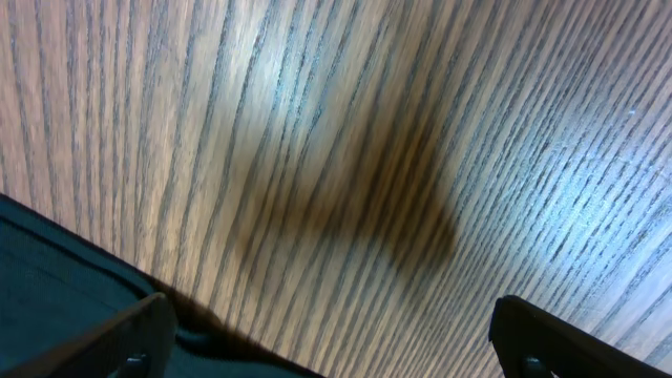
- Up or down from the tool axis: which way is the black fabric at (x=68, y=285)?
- Down.
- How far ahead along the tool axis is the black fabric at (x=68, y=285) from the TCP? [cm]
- About 4.4 cm.
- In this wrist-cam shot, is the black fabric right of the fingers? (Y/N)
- N.
